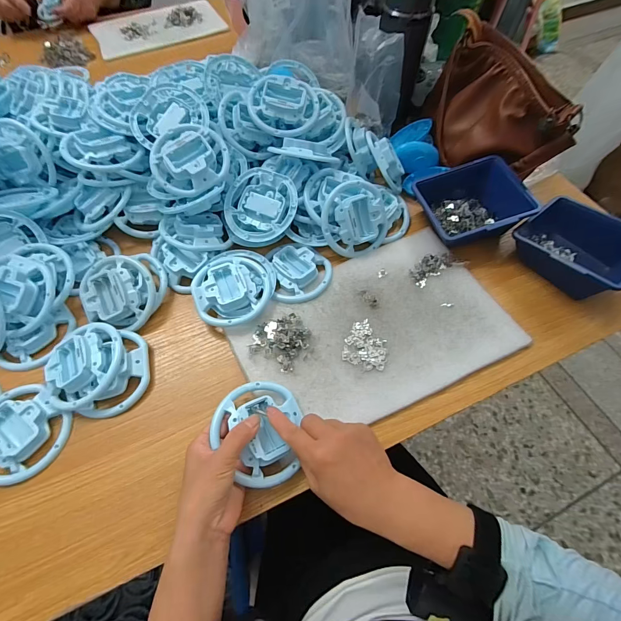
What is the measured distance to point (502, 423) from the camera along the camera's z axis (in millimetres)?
1042

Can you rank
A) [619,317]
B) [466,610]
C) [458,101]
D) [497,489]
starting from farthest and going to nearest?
[497,489] > [458,101] > [619,317] > [466,610]

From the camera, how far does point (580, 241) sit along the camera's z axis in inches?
19.11

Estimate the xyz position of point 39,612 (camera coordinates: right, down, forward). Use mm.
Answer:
(-246, 274, 303)

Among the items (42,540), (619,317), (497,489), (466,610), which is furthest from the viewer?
(497,489)

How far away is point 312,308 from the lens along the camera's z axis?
17.62 inches

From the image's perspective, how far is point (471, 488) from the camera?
0.96 m

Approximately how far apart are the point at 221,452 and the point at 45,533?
0.20 metres

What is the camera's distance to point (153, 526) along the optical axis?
337mm

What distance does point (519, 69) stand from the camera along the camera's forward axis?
46.2 centimetres

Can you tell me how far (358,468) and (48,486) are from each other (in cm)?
32.7

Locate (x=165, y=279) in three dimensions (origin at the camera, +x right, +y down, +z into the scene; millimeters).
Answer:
(-195, -42, 452)

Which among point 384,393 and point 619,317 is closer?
point 384,393

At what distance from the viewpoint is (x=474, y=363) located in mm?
409

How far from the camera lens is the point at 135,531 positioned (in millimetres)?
334

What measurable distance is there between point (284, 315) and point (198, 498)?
22.6 cm

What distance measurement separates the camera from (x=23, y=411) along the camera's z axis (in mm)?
366

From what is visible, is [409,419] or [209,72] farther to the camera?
[209,72]

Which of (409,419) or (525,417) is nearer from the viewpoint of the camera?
(409,419)

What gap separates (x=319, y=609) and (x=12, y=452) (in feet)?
1.17

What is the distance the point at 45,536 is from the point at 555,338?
2.006 feet

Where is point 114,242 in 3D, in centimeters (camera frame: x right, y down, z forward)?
(-29.4, -10.1, 50.1)

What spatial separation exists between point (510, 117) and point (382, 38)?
0.694ft
